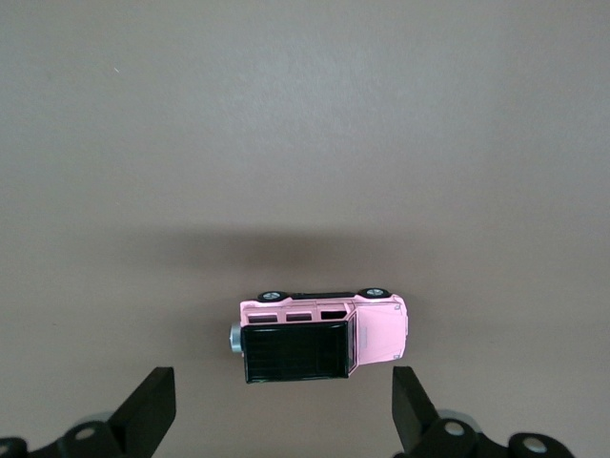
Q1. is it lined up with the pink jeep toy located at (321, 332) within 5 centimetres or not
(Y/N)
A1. Y.

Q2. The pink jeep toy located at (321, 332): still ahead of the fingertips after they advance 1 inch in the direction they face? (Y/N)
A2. Y.

